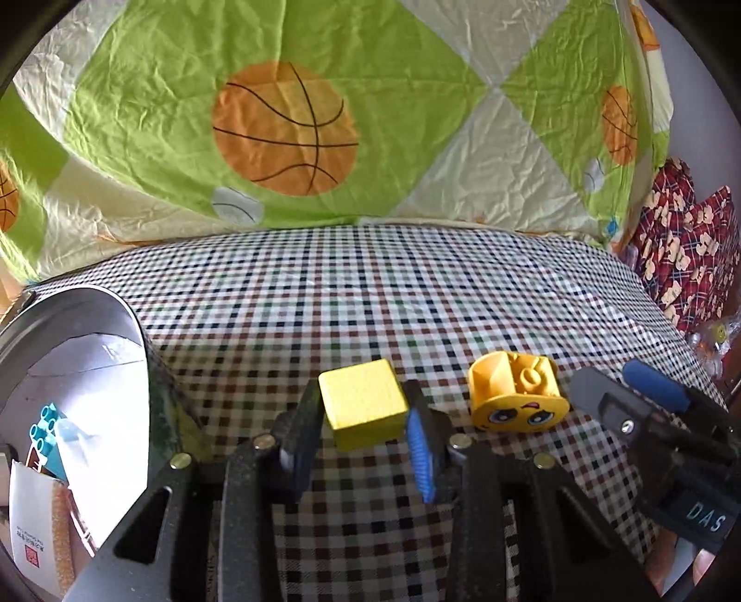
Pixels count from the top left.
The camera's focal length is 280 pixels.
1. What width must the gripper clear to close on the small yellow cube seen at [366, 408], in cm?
3 centimetres
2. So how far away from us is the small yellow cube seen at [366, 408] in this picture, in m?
0.10 metres
